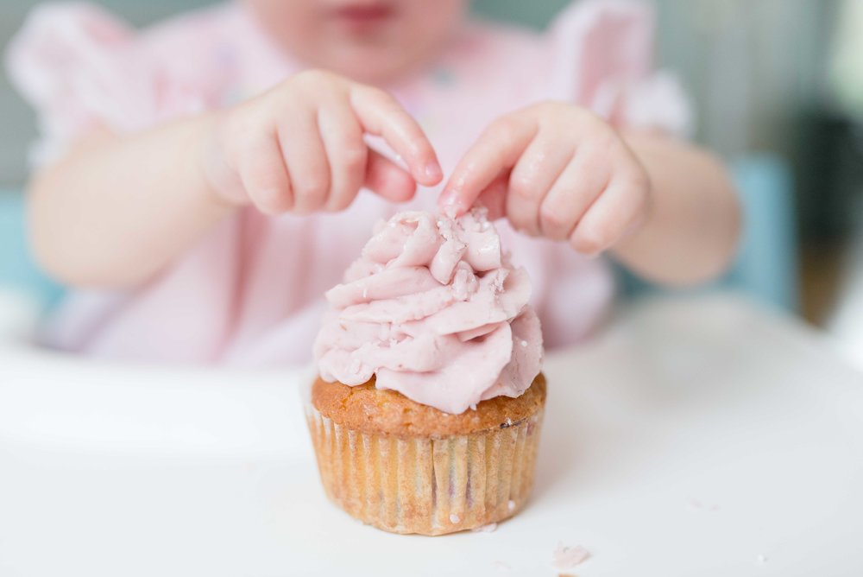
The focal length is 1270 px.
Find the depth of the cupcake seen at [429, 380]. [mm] 344
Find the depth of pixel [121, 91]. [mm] 509
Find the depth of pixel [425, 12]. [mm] 499
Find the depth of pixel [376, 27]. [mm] 488
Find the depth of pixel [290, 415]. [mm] 412
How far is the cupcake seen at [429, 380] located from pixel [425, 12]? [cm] 20.4
